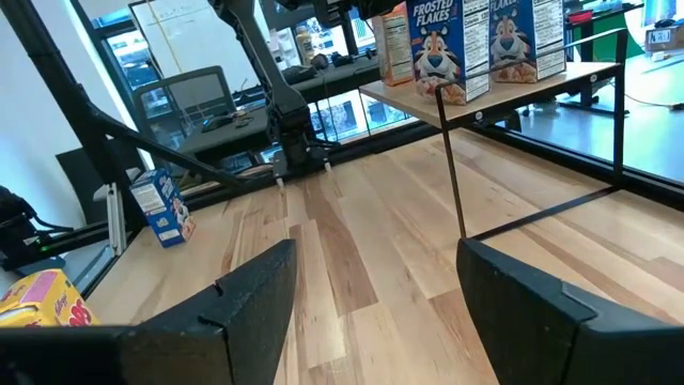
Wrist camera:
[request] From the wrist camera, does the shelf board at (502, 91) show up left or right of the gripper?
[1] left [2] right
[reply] 2
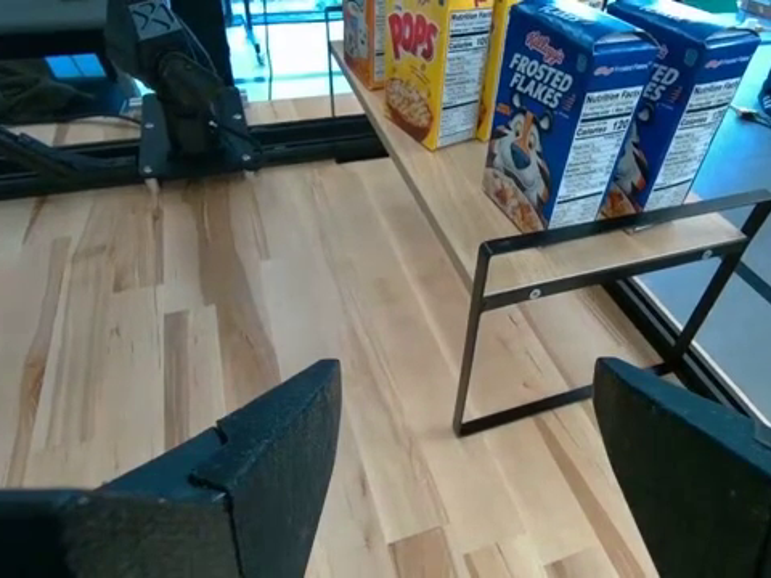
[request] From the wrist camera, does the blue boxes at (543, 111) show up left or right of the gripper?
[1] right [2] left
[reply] 1
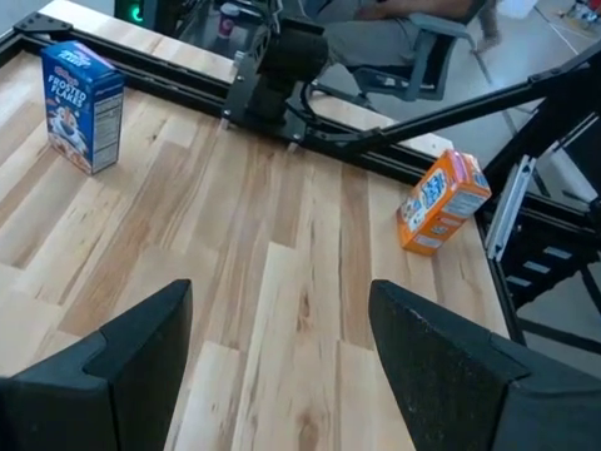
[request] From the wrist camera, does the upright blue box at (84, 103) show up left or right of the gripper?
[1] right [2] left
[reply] 2
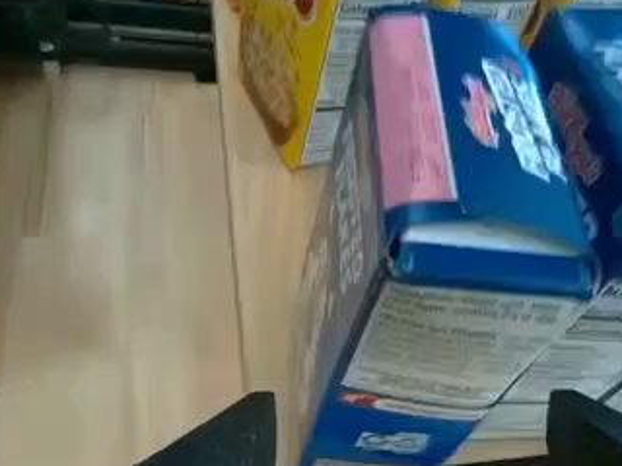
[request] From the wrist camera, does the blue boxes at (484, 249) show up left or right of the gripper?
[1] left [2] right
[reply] 2
